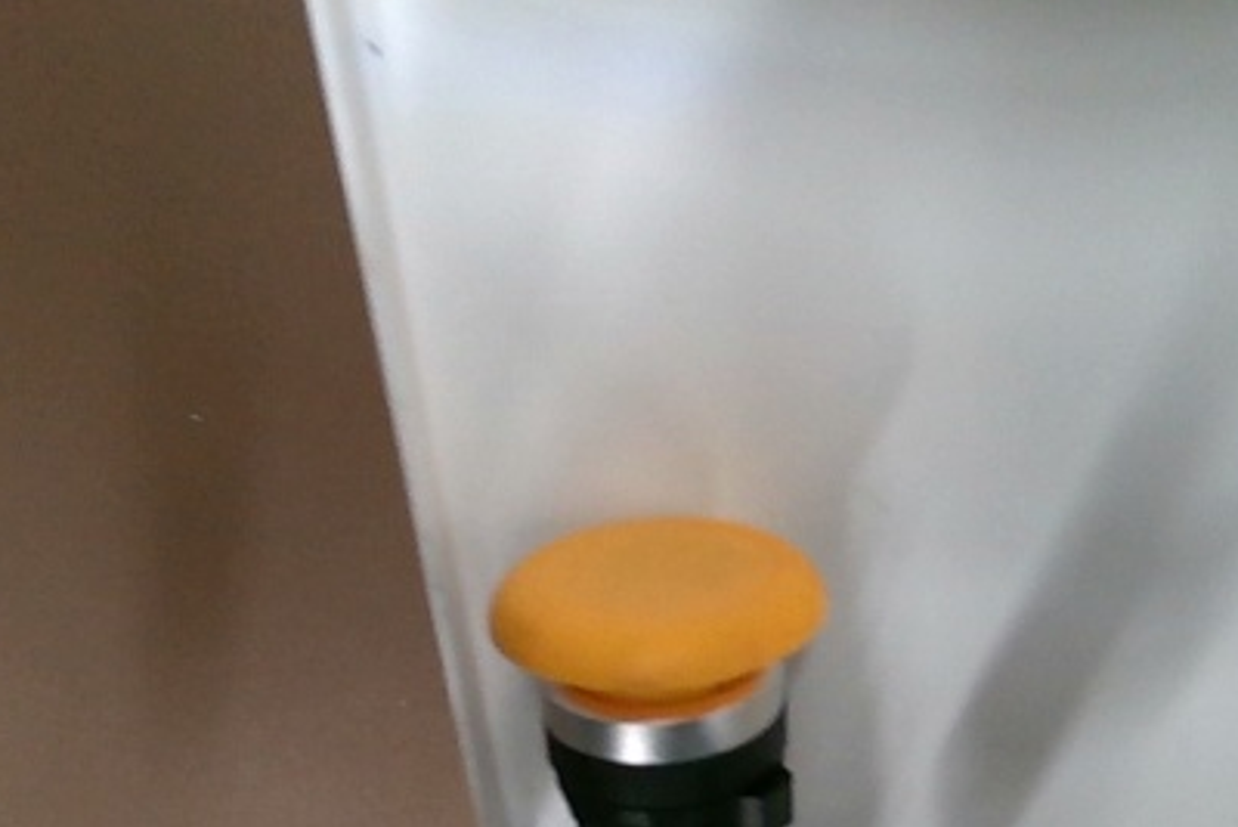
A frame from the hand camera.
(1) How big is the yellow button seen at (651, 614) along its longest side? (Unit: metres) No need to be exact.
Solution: The length of the yellow button seen at (651, 614) is about 0.04 metres.
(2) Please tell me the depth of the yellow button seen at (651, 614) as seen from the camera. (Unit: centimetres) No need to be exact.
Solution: The distance between the lens and the yellow button seen at (651, 614) is 15 centimetres.
